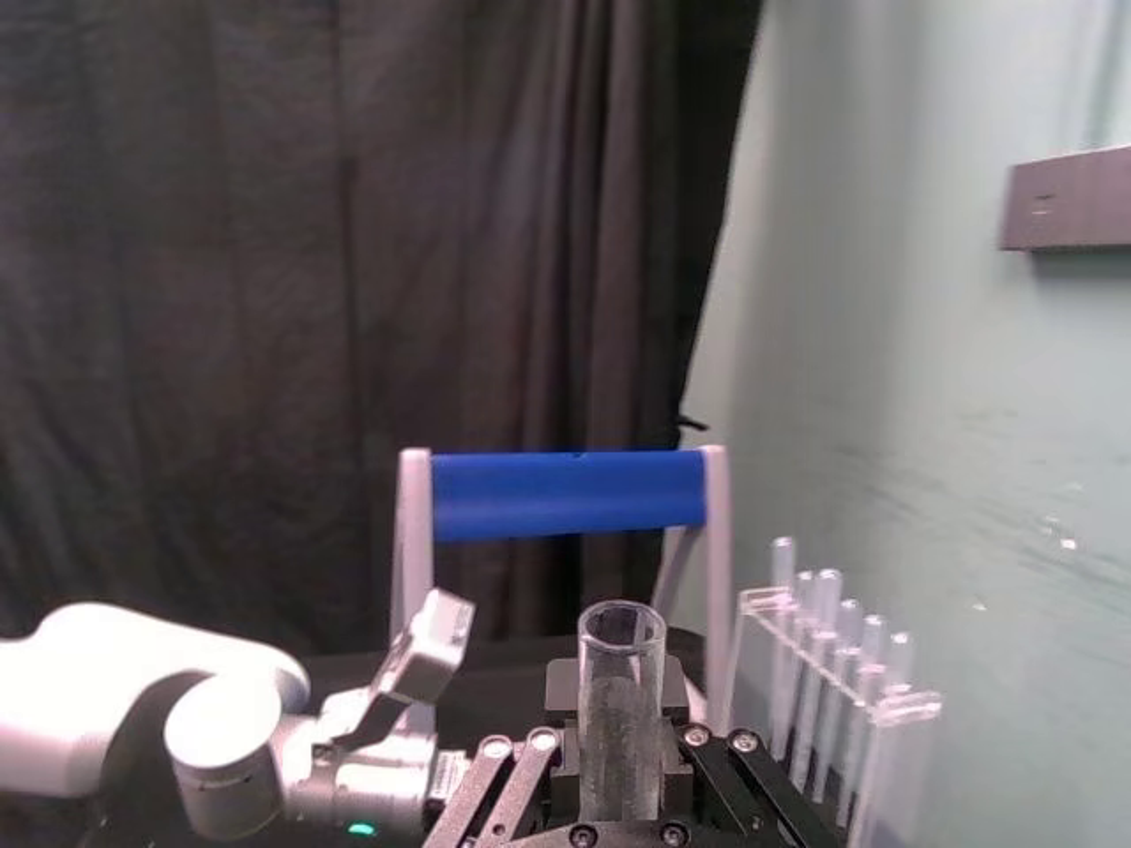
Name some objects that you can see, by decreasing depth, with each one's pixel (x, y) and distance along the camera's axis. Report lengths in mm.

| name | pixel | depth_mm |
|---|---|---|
| black curtain | [255, 255] | 1163 |
| brown wall-mounted box | [1082, 200] | 633 |
| clear test tube rack | [824, 682] | 504 |

